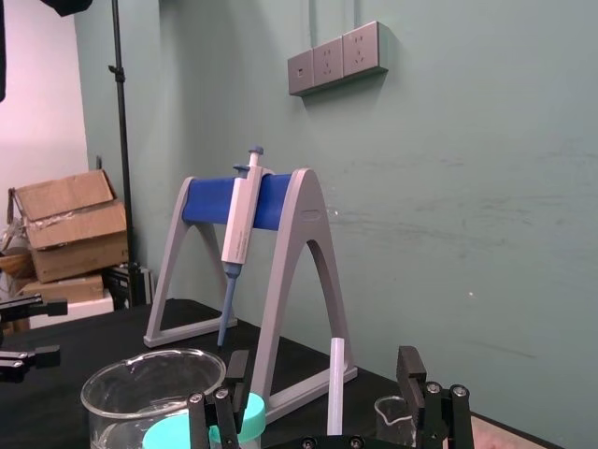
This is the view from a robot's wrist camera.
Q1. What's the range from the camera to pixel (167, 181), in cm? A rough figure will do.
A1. 155 cm from the camera.

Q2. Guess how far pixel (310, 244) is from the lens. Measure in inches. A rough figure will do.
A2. About 17 in.

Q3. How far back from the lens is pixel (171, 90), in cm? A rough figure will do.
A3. The camera is 145 cm from pixel (171, 90).

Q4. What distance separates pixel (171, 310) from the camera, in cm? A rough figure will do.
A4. Roughly 79 cm.

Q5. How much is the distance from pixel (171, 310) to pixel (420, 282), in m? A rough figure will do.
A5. Looks like 0.53 m.

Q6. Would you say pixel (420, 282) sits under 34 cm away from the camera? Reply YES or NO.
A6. NO

